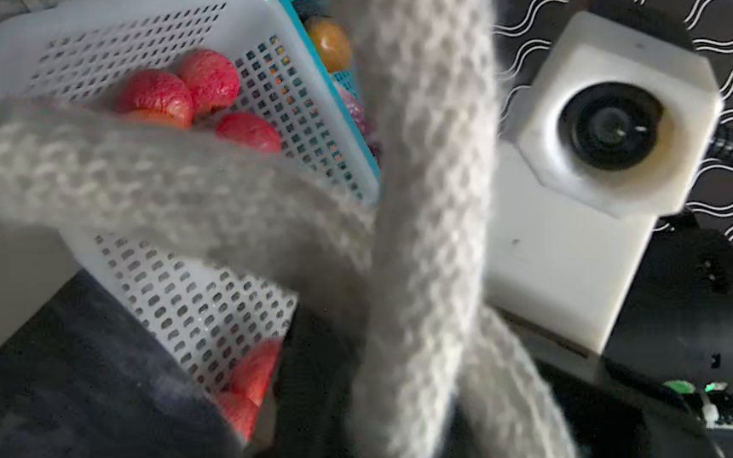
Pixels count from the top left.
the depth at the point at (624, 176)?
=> 11.9 cm
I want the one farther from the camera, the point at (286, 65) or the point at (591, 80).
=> the point at (286, 65)
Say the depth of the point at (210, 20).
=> 47.6 cm
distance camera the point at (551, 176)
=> 12.6 cm
